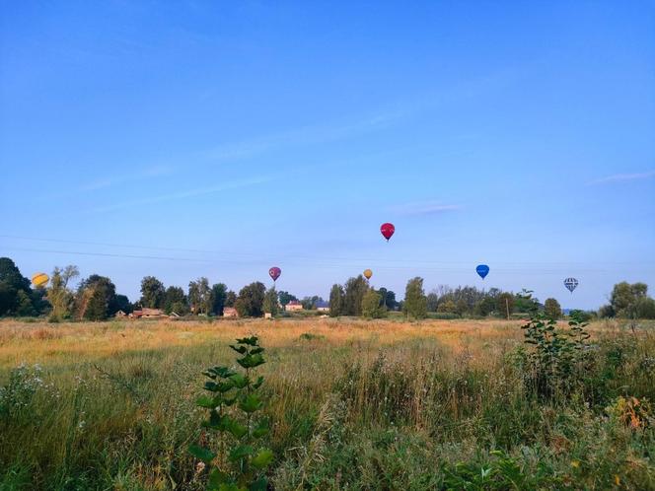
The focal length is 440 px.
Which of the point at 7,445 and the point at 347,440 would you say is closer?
the point at 7,445

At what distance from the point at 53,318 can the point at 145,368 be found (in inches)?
1832

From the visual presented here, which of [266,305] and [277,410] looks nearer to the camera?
[277,410]

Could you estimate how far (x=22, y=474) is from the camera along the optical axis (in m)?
3.11

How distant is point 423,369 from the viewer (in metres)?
6.42

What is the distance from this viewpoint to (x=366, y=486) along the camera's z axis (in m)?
3.21

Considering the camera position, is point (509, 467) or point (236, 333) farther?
point (236, 333)

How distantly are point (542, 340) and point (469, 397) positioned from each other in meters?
1.58

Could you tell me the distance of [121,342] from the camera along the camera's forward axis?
1655 cm

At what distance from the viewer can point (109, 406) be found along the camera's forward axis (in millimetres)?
4332

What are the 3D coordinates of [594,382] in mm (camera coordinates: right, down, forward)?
(3542, 1814, 5855)

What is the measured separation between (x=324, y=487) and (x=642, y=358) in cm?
579

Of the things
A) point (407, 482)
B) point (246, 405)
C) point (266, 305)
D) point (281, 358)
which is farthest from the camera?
point (266, 305)

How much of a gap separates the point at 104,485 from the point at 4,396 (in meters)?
1.51

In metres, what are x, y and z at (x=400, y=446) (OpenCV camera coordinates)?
(0.64, 1.74, 3.81)

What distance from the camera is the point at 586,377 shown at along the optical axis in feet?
19.5

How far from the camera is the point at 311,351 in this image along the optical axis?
41.9ft

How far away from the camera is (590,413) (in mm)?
4168

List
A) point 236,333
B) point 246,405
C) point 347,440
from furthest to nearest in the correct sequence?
point 236,333, point 347,440, point 246,405

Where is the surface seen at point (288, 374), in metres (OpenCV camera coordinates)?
(-0.57, 1.88, 6.44)

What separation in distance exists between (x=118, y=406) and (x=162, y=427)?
649 mm

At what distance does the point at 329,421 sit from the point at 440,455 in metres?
1.17

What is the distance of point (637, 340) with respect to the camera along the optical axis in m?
7.86
